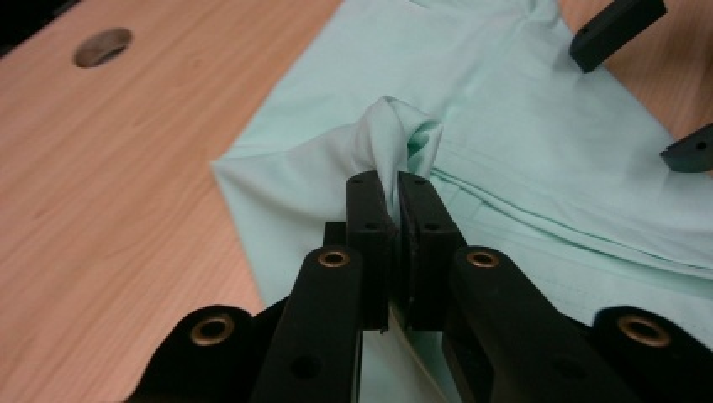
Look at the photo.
Estimate depth: the point at x=200, y=190. [cm] No need to be exact. Just the number. 19
what depth is the point at x=345, y=262 at
[cm] No need to be exact. Just the number. 7
What's the z-distance of the mint garment at x=396, y=136 from the camera in cm? No need to be exact. Just the number. 14
How much greater is the camera distance to the point at x=698, y=232 than to the point at x=496, y=261 in cm? No need to be exact. Just the number. 7
